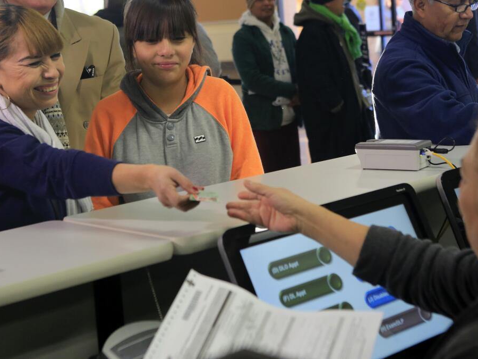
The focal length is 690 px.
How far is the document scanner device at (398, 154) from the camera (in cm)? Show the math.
Edges: (355, 147), (430, 148)
Physical span: about 20.0 cm
Span in pixels = sqrt((430 - 355)^2 + (148 - 147)^2) = 75 px
Distance = focal length * physical span / span in pixels = 690 * 20.0 / 75 = 184.0 cm
